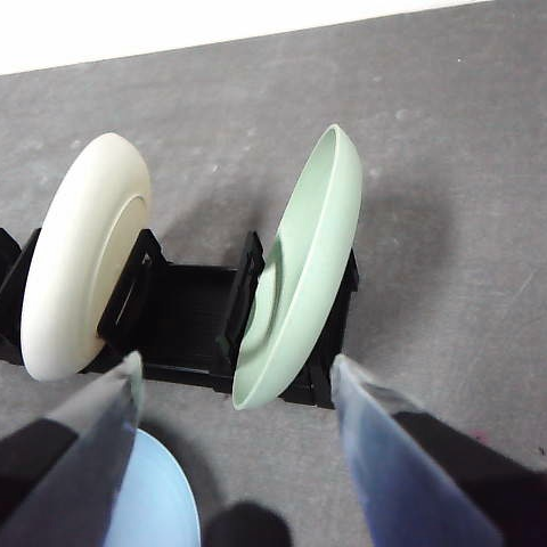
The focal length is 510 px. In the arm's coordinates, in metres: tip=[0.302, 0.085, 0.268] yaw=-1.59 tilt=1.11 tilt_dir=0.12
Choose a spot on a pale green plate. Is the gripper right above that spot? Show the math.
Pale green plate: at (304, 268)
Spot straight below the gripper: below the picture
Error right in the picture ≈ 0.013 m
Error up in the picture ≈ 0.100 m
Picture right, in the arm's axes = (cos(yaw), sin(yaw)) = (cos(-1.59), sin(-1.59)) = (-0.019, -1.000)
Picture up, in the arm's axes = (-sin(yaw), cos(yaw)) = (1.000, -0.019)
Move = error right · picture right + error up · picture up = 0.013 · (-0.019, -1.000) + 0.100 · (1.000, -0.019) = (0.100, -0.015) m
New position = tip + move = (0.302, 0.085) + (0.100, -0.015) = (0.402, 0.070) m
Length of the move = √(0.100² + (-0.015)²) = 0.101 m
Lined up (within 0.02 m)? 0.101 ≥ 0.02, so no
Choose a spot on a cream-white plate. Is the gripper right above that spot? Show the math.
Cream-white plate: at (83, 268)
Spot straight below the gripper: below the picture
Error right in the picture ≈ -0.130 m
Error up in the picture ≈ 0.150 m
Picture right, in the arm's axes = (cos(yaw), sin(yaw)) = (cos(-1.59), sin(-1.59)) = (-0.019, -1.000)
Picture up, in the arm's axes = (-sin(yaw), cos(yaw)) = (1.000, -0.019)
Move = error right · picture right + error up · picture up = -0.130 · (-0.019, -1.000) + 0.150 · (1.000, -0.019) = (0.152, 0.127) m
New position = tip + move = (0.302, 0.085) + (0.152, 0.127) = (0.454, 0.212) m
Length of the move = √(0.152² + 0.127²) = 0.198 m
Lined up (within 0.02 m)? 0.198 ≥ 0.02, so no
